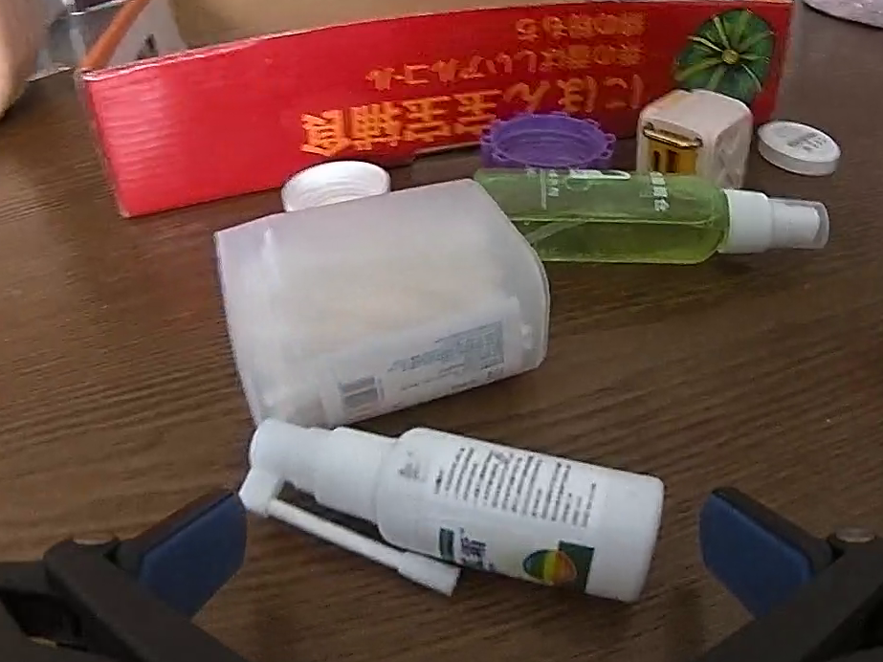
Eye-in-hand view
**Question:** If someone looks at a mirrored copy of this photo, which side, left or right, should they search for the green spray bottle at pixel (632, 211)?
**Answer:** Left

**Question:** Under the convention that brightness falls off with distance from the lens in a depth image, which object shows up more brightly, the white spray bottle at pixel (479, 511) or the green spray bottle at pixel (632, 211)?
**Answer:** The white spray bottle

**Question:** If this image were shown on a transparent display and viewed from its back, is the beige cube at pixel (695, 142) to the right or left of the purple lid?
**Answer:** Left

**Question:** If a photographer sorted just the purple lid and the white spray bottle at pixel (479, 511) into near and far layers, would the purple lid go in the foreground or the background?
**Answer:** The background

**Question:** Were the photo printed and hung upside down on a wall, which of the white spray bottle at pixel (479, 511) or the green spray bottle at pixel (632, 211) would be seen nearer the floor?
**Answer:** The green spray bottle

